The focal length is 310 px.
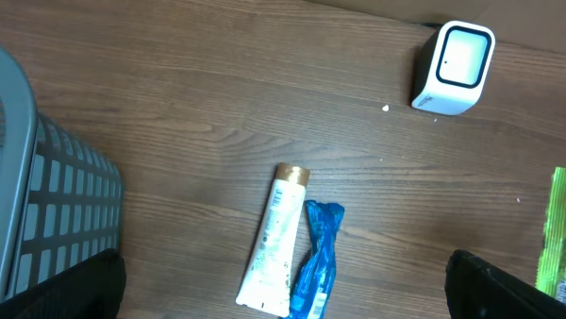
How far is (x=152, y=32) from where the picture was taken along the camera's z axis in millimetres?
505

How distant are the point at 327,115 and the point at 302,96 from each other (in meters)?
0.052

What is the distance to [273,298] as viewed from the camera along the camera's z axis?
17.02 inches

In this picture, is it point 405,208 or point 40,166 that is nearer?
point 40,166

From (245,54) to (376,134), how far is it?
0.842 ft

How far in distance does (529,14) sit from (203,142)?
1.843 ft

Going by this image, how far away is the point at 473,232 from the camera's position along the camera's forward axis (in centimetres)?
49.6

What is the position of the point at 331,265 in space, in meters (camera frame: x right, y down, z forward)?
(0.069, 0.151, 0.437)

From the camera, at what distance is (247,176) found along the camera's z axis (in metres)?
0.479

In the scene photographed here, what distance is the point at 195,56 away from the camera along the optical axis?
50.5cm

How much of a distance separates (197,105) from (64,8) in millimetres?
277

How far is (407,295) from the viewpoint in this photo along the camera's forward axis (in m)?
0.471

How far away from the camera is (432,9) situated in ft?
1.688

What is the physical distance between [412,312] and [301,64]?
0.432 m

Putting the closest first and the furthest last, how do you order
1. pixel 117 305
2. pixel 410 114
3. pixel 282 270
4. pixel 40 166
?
pixel 117 305, pixel 40 166, pixel 282 270, pixel 410 114

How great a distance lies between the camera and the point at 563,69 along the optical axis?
56.3cm

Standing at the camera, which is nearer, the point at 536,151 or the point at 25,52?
the point at 25,52

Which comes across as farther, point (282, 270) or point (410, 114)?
point (410, 114)

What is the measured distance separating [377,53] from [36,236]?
0.526 metres

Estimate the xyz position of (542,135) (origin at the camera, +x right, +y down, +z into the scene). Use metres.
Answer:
(0.457, -0.042, 0.536)

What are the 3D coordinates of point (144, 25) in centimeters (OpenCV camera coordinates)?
(-23.1, -22.3, 50.6)

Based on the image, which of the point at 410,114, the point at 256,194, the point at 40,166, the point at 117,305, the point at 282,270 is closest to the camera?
the point at 117,305

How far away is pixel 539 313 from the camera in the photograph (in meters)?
0.061
